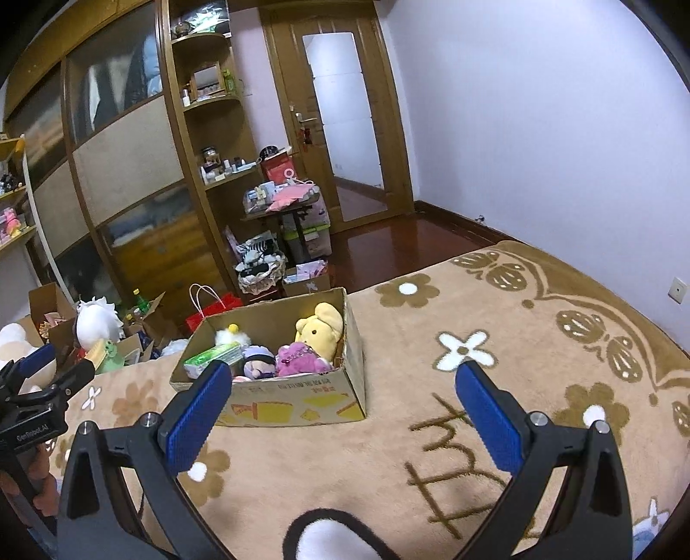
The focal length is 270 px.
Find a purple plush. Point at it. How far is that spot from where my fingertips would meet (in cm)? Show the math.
Where the fingertips would meet: pixel (346, 359), depth ≈ 12.9 cm
Purple plush: pixel (298, 360), depth ≈ 25.9 cm
Ahead = object depth − fingertip depth = 25.9 − 12.9 = 13.0 cm
Right of the fingertips ≈ -4.8 cm
Down from the fingertips ≈ 3.9 cm
Distance = √(ahead² + right² + down²) = √(13.0² + (-4.8)² + 3.9²) = 14.4 cm
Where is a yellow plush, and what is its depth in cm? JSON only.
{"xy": [321, 330], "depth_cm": 35.2}
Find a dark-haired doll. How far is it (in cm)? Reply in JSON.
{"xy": [259, 366], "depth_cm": 35.0}
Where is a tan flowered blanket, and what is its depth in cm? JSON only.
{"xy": [431, 388], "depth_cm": 31.3}
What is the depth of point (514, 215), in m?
1.26
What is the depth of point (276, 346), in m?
0.42
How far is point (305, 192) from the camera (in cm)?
114.4
